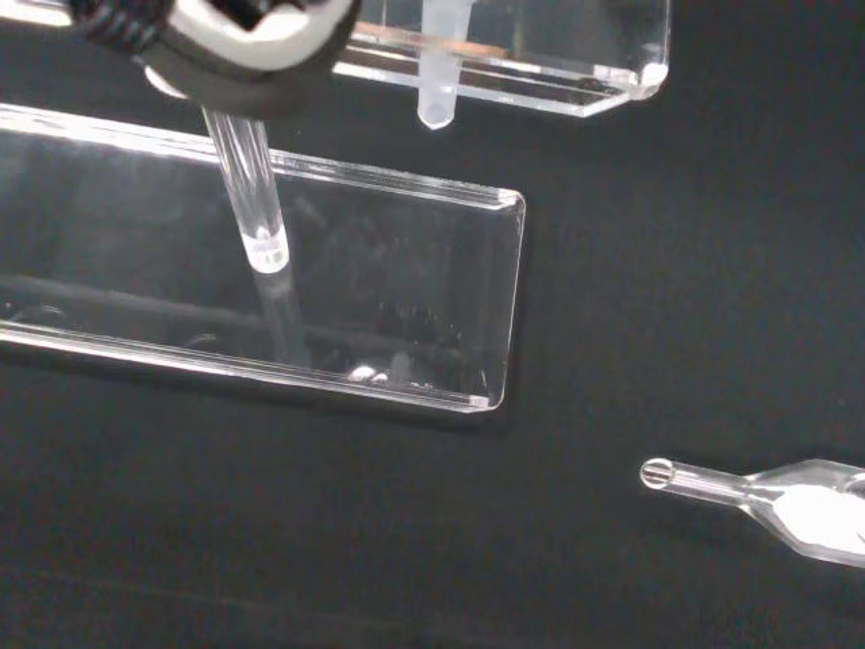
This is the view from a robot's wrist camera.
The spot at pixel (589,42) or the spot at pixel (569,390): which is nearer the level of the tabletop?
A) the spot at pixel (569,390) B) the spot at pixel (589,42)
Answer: A)
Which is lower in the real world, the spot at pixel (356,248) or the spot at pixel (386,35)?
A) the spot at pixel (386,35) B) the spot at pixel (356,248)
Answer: B)
